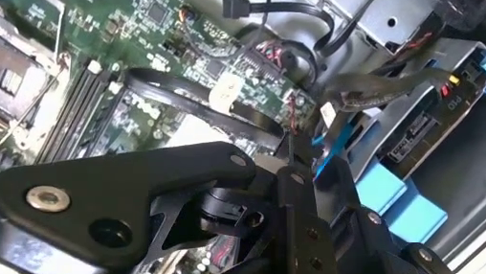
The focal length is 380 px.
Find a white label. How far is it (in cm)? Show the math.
Location: (226, 92)
Endpoints: (214, 86), (236, 98)
Span in pixels = √((236 - 214)² + (98 - 86)²) = 25 px
Real span ≈ 1.3 cm
Depth = focal length · real span / span in pixels = 380 · 1.3 / 25 = 19.8 cm
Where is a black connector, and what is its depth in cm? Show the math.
Location: (236, 8)
Endpoints: (223, 8), (250, 8)
Span in pixels = 250 - 223 = 27 px
Real span ≈ 1.9 cm
Depth = focal length · real span / span in pixels = 380 · 1.9 / 27 = 26.7 cm
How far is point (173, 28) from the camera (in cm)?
29.6
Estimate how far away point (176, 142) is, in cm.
32.4
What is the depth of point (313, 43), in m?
0.307
